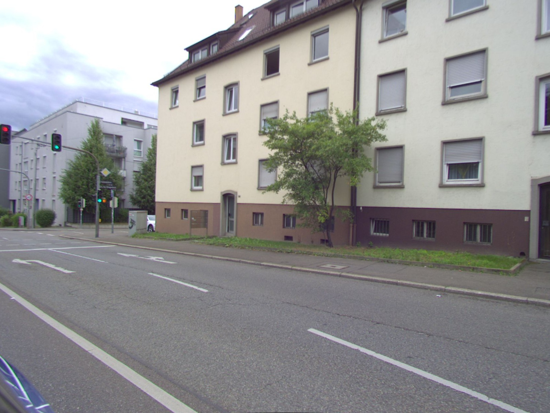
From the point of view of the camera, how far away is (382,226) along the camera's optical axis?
13948mm

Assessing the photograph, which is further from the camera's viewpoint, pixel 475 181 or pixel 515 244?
pixel 475 181

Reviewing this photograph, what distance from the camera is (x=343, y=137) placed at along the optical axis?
12.3 m

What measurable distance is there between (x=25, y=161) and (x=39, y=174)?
896 cm

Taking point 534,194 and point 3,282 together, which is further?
point 534,194

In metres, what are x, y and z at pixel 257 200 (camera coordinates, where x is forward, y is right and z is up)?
(18.74, -0.96, 0.33)

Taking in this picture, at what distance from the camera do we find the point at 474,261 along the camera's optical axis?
10.0 m

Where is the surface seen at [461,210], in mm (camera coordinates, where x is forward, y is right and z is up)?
(11681, 6474, -147)

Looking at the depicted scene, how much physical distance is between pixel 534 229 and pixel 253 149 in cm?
1324

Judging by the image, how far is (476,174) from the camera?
11861mm

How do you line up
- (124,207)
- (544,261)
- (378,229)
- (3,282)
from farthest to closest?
1. (124,207)
2. (378,229)
3. (544,261)
4. (3,282)

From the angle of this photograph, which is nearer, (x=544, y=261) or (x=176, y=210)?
(x=544, y=261)

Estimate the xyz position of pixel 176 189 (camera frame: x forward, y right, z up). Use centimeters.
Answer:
(2446, -697, 114)

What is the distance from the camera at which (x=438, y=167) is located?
1225 centimetres

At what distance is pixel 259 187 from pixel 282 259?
299 inches

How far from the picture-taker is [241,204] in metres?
19.6

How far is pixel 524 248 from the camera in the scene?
10.4 meters

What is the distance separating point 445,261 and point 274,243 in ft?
27.1

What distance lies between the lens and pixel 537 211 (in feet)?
33.4

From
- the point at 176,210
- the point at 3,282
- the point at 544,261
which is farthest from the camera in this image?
the point at 176,210

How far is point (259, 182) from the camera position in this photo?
18.7 m

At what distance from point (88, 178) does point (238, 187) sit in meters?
25.1

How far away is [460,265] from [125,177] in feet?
144
